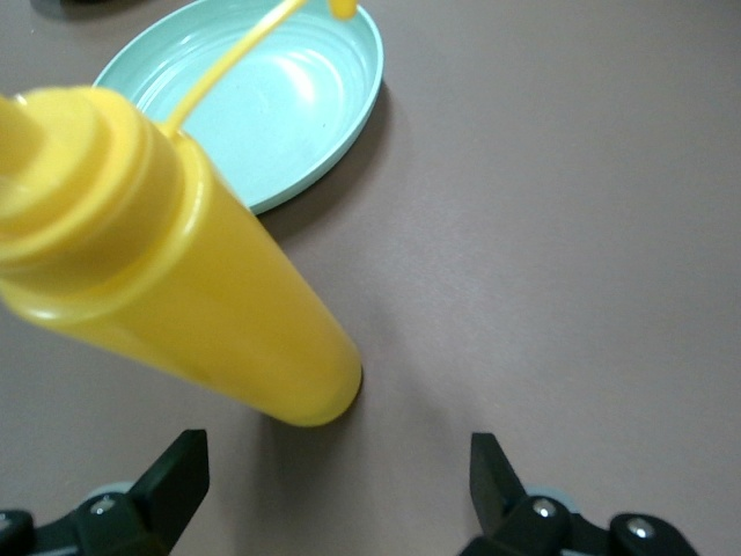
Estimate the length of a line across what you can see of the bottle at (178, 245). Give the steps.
Real size ≈ 4.4 cm
Edges: (134, 359), (210, 163)
Size in pixels = √((210 − 134)² + (359 − 163)²) = 210 px
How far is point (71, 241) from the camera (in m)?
0.07
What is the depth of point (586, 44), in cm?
26.6
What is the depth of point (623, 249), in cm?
20.5
